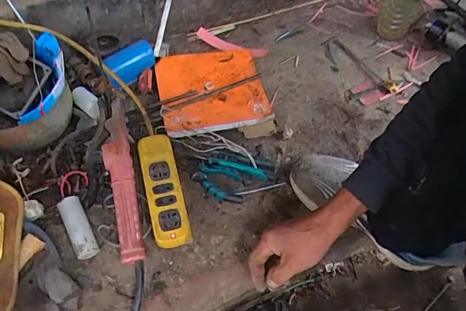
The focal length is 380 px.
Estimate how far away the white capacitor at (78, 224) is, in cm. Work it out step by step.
Edges: (66, 197), (90, 259)
Physical size ≈ 10.4 cm
Size in pixels = √((90 - 66)² + (259 - 197)²) = 66 px
Depth = focal length × physical size / size in pixels = 380 × 10.4 / 66 = 59.9 cm
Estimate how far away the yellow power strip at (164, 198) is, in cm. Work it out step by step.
Edges: (153, 135), (175, 247)
Physical size ≈ 18.7 cm
Size in pixels = √((175 - 153)² + (247 - 135)²) = 114 px
Depth = focal length × physical size / size in pixels = 380 × 18.7 / 114 = 62.3 cm
